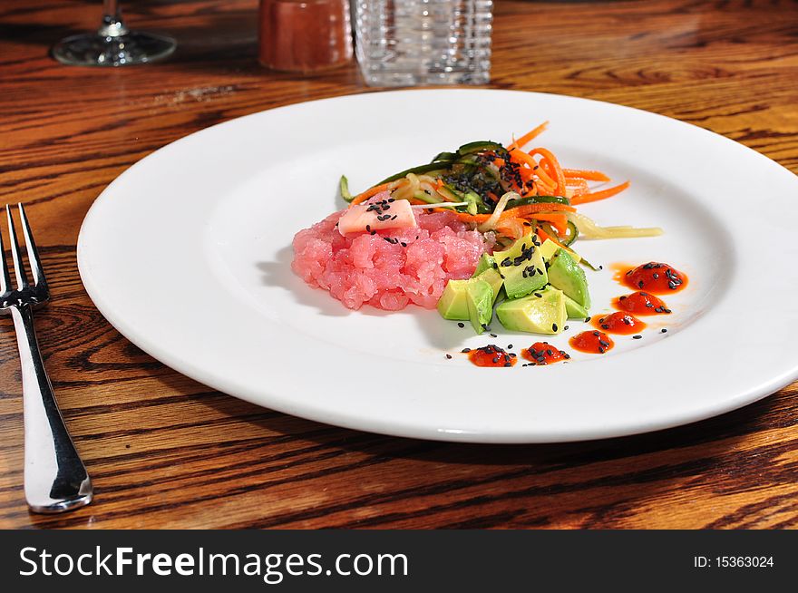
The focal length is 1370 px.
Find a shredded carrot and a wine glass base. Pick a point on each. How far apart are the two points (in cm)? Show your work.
Shredded carrot: at (537, 209), depth ≈ 58.6 cm
Wine glass base: at (113, 49), depth ≈ 83.5 cm
Offset across the image ≈ 25.9 cm
Depth offset = 83.5 − 58.6 = 24.9 cm
Total distance = √(offset across the image² + depth offset²) = √(25.9² + 24.9²) = 35.9 cm
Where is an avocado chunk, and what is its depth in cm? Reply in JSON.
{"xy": [534, 313], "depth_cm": 52.3}
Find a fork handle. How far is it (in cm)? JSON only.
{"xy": [45, 432], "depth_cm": 45.7}
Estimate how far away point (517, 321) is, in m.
0.52
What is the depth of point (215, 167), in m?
0.62
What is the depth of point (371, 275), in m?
0.53
